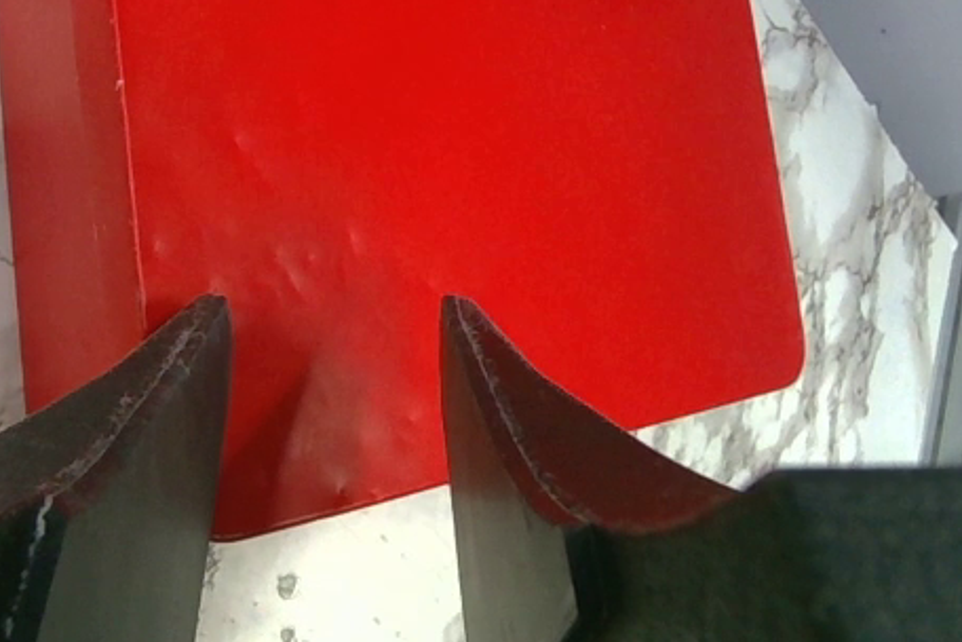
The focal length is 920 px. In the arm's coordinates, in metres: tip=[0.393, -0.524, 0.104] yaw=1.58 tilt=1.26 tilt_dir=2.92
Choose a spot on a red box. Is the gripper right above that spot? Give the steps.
Red box: at (401, 1)
Going straight down, the gripper lands at: (288, 328)
Gap right in the image ~ 0.022 m
Gap up in the image ~ 0.070 m
Image right, in the arm's axes = (cos(yaw), sin(yaw)) = (cos(1.58), sin(1.58)) = (-0.009, 1.000)
Image up, in the arm's axes = (-sin(yaw), cos(yaw)) = (-1.000, -0.009)
Move = gap right * image right + gap up * image up = 0.022 * (-0.009, 1.000) + 0.070 * (-1.000, -0.009) = (-0.070, 0.021) m
Goal = tip + move = (0.393, -0.524) + (-0.070, 0.021) = (0.323, -0.503) m
Distance to move = sqrt((-0.070)**2 + 0.021**2) = 0.073 m
Lined up (within 0.02 m)? 0.073 >= 0.02, so no
